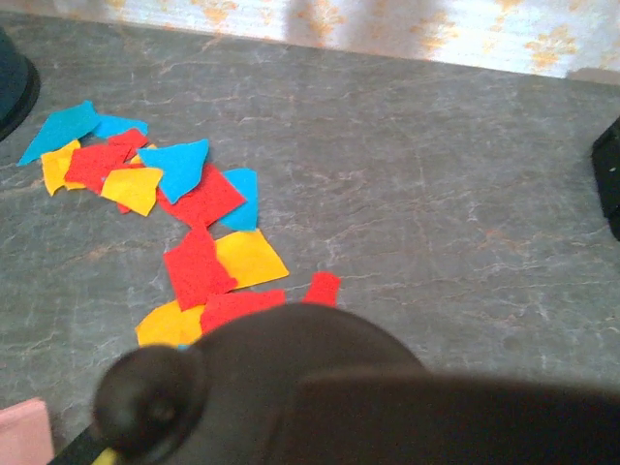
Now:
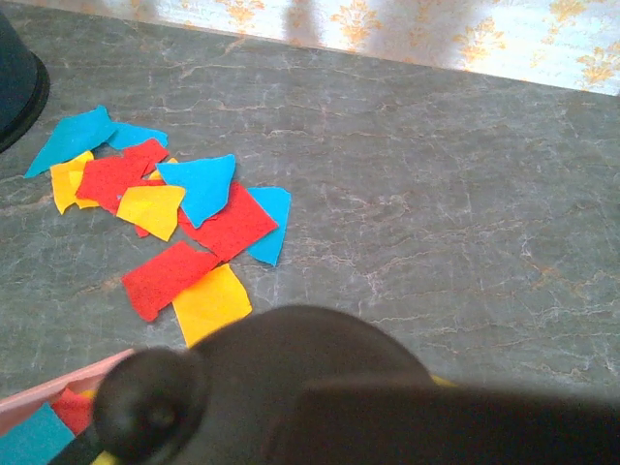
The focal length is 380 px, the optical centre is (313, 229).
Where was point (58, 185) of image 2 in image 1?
[48, 171]
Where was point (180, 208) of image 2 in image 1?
[158, 187]
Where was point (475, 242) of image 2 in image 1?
[426, 210]
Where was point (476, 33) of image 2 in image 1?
[430, 24]
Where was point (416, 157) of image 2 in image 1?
[375, 137]
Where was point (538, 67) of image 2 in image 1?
[490, 53]
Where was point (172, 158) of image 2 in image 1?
[152, 144]
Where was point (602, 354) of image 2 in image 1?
[536, 302]
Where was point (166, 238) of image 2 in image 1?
[145, 214]
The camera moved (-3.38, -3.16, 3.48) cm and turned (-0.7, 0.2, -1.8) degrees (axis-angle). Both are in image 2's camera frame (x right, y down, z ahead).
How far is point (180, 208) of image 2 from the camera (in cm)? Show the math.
Match in image 1: (158, 187)
Lens distortion: small
Corrected for the turn = (158, 187) rotated by (0.7, -0.2, 1.8) degrees = (158, 177)
Disparity in y = 177 - 208 = -31 px
Pixels from centre = 177 - 229 = -52 px
Depth = (focal length * move down - pixels from centre * move ahead) / disparity = (380 * (-3.16) - (-52) * 3.48) / (-31) = (-1200.8 - (-180.96)) / (-31) = -1019.84 / (-31) = 32.9 cm
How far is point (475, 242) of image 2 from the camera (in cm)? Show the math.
Match in image 1: (426, 210)
Lens distortion: small
Corrected for the turn = (426, 210) rotated by (0.7, -0.2, 1.8) degrees = (425, 209)
Disparity in x = 425 - 475 = -50 px
Pixels from centre = 425 - 313 = 112 px
Depth = (focal length * move right - pixels from centre * move ahead) / disparity = (380 * (-3.38) - 112 * 3.48) / (-50) = (-1284.4 - 389.76) / (-50) = -1674.16 / (-50) = 33.5 cm
